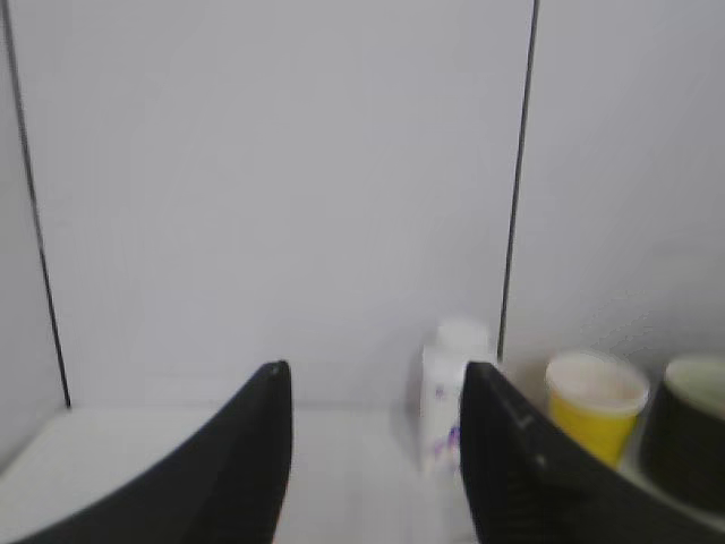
Operator: Determine whether the surface at (x=474, y=370) is positioned at a distance of less than 20 cm from the camera. True or false?
Robot: true
Operator: Please estimate how far the surface at (x=92, y=204) lies from the surface at (x=495, y=86). [cm] Round it.
Robot: 34 cm
Operator: Depth reading at the surface at (x=76, y=76)? [cm] Round it.
Robot: 43 cm
